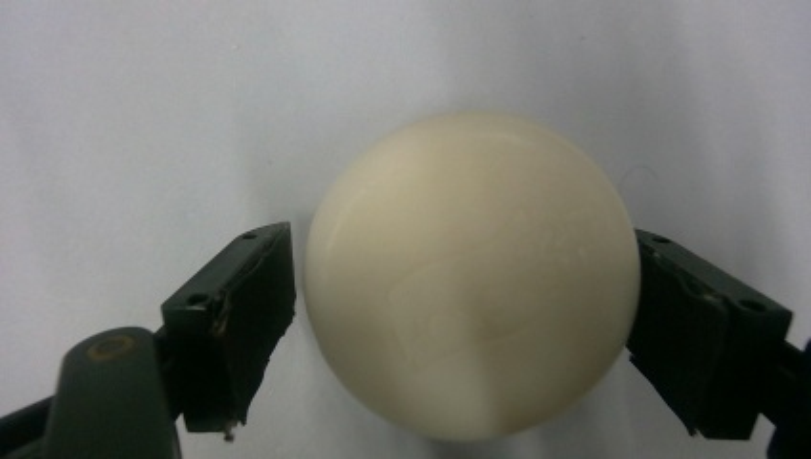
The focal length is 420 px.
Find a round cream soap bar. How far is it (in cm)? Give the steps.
Position in the image: (471, 270)
Edges: (317, 333), (626, 217)
Span in pixels = sqrt((626 - 317)^2 + (333 - 217)^2) = 330 px
True span: about 5.8 cm
Distance = focal length * true span / span in pixels = 420 * 5.8 / 330 = 7.4 cm
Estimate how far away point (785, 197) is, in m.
0.11
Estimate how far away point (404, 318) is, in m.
0.08
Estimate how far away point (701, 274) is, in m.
0.07
